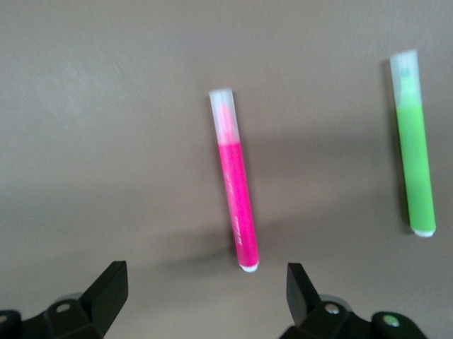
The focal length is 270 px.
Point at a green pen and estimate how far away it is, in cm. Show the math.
Location: (403, 63)
Edge pixels: (402, 52), (423, 237)
Size in the image = √((423 − 402)² + (237 − 52)²) = 186 px
Physical size ≈ 13.4 cm
Depth = focal length × physical size / size in the image = 270 × 13.4 / 186 = 19.5 cm
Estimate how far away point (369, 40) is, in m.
0.184
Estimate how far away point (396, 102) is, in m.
0.189
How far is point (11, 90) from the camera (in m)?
0.189
